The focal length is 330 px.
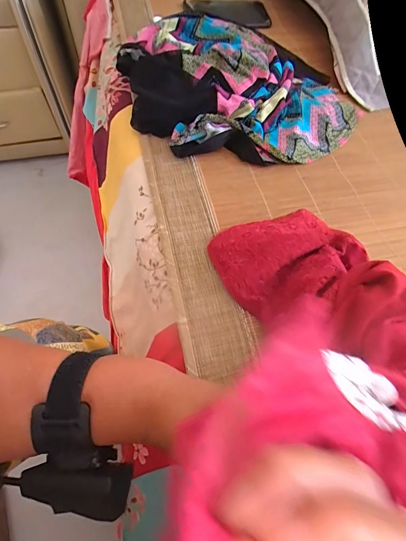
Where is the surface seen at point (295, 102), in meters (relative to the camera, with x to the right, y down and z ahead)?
(0.117, -0.213, 0.413)

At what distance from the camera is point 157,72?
0.419 metres

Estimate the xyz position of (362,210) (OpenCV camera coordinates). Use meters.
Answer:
(0.185, -0.070, 0.377)

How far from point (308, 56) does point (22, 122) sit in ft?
2.382

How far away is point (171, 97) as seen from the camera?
41.7 cm

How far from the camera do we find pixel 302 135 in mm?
405

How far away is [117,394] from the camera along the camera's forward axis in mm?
196

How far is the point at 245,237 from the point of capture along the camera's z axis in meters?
0.300

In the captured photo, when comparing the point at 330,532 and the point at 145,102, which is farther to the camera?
the point at 145,102

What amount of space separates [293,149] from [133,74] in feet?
0.754

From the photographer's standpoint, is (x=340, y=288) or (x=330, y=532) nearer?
(x=330, y=532)

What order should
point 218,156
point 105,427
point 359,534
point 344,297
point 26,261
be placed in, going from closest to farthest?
point 359,534, point 105,427, point 344,297, point 218,156, point 26,261

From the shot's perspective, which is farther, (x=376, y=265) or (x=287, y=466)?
(x=376, y=265)

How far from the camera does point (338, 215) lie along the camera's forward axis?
1.217 ft

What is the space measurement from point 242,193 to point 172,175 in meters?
0.085

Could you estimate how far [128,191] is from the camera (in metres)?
0.397

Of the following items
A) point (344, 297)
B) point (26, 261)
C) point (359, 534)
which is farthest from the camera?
point (26, 261)

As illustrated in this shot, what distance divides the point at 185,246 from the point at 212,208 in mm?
62

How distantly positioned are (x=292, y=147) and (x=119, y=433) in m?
0.361

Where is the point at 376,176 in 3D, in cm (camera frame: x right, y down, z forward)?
(21.9, -11.9, 41.1)

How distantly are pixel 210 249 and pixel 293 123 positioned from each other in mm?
218

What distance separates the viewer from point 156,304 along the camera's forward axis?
12.96 inches

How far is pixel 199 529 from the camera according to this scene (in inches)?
3.68
